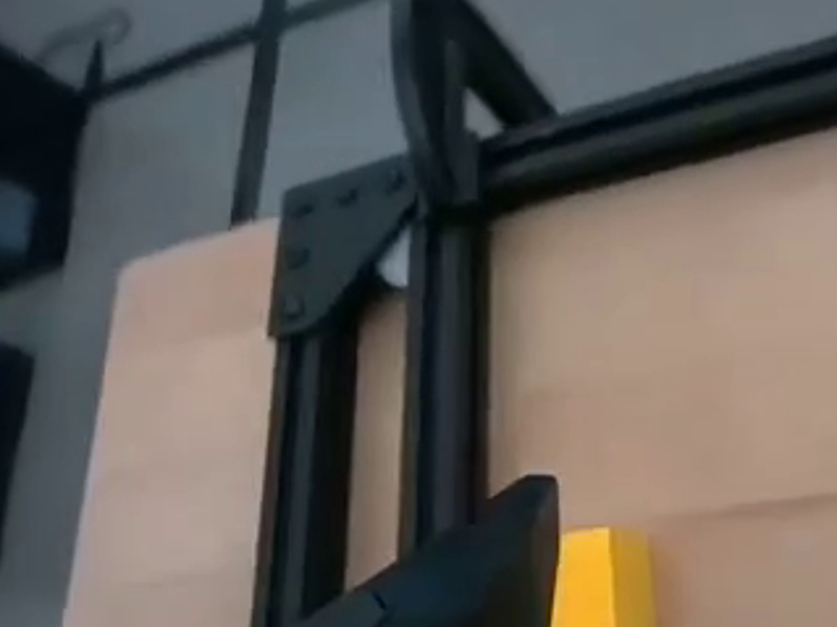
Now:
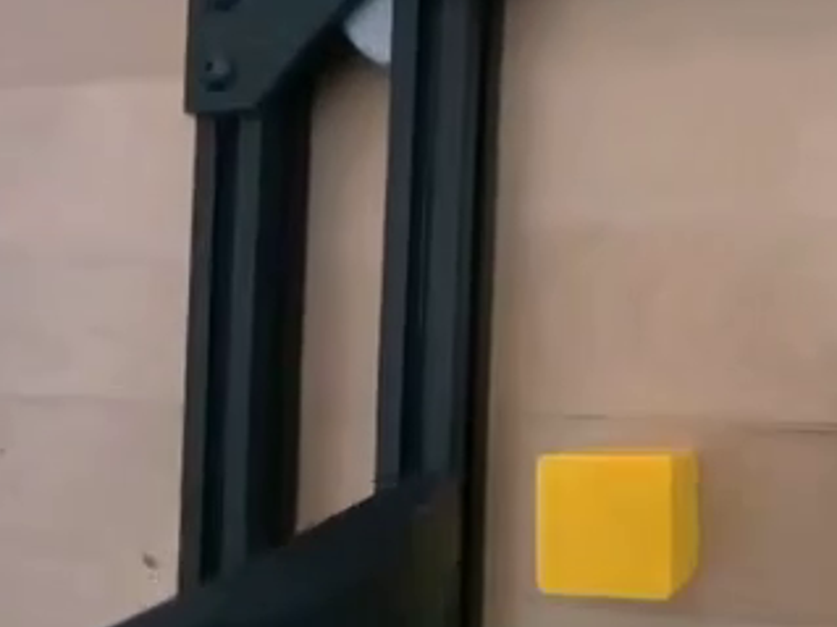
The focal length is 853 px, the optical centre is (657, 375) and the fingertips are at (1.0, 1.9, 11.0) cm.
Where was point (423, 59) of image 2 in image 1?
[430, 279]
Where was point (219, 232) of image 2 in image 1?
[288, 420]
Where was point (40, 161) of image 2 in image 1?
[169, 399]
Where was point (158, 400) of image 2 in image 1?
[241, 566]
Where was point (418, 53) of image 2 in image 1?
[426, 276]
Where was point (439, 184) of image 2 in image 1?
[442, 362]
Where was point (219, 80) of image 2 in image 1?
[292, 313]
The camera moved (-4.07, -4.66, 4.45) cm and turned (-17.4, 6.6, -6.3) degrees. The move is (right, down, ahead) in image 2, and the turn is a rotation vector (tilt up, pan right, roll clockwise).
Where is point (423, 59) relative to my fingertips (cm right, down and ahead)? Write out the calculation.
Same point in image 1: (430, 279)
Lens distortion: small
With the camera's turn undone = (430, 279) rotated by (17.4, -6.6, 6.3) degrees = (323, -46)
Shift in y = -46 - 59 = -105 px
Pixels from centre = -46 - 375 = -421 px
Depth = (focal length * move down - pixels from centre * move ahead) / shift = (853 * (-4.66) - (-421) * 4.45) / (-105) = (-3974.98 - (-1873.45)) / (-105) = -2101.53 / (-105) = 20.0 cm
Right of the camera = (x - centre x) * depth / focal length = (423 - 657) * 20.0 / 853 = -5.5 cm
Down from the camera = (y - centre y) * depth / focal length = (59 - 375) * 20.0 / 853 = -7.4 cm
Offset = (right, down, depth) - fingertips = (-5.5, -7.4, 20.0) - (1.0, 1.9, 11.0) = (-6.5, -9.3, 9.0) cm
Between the fingers? no
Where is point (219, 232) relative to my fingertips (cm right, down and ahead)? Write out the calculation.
Same point in image 1: (288, 420)
Lens distortion: small
With the camera's turn undone = (288, 420) rotated by (17.4, -6.6, 6.3) degrees = (158, 99)
Shift in y = 99 - 232 = -133 px
Pixels from centre = 99 - 375 = -276 px
Depth = (focal length * move down - pixels from centre * move ahead) / shift = (853 * (-4.66) - (-276) * 4.45) / (-133) = (-3974.98 - (-1228.2)) / (-133) = -2746.78 / (-133) = 20.7 cm
Right of the camera = (x - centre x) * depth / focal length = (219 - 657) * 20.7 / 853 = -10.6 cm
Down from the camera = (y - centre y) * depth / focal length = (232 - 375) * 20.7 / 853 = -3.5 cm
Offset = (right, down, depth) - fingertips = (-10.6, -3.5, 20.7) - (1.0, 1.9, 11.0) = (-11.6, -5.4, 9.7) cm
Between the fingers? no
